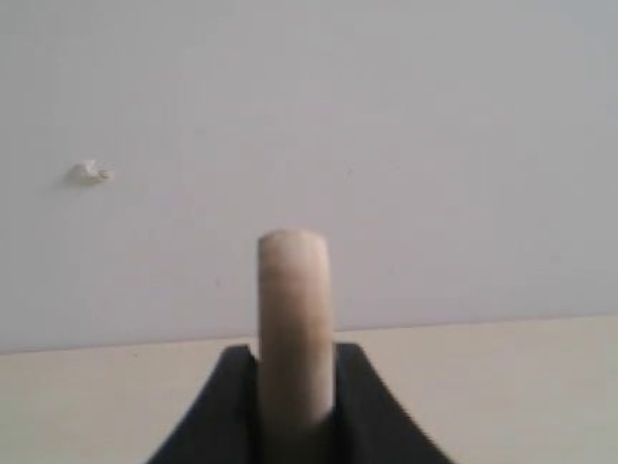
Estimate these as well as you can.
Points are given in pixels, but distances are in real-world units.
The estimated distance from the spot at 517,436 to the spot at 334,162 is 204 millimeters.
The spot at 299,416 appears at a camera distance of 93 millimeters.
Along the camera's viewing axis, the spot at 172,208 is 459 millimeters out.
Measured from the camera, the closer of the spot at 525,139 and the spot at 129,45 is the spot at 129,45.
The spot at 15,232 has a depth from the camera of 437 millimeters.
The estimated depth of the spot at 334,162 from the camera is 476 millimeters.
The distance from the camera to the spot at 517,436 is 433 millimeters.
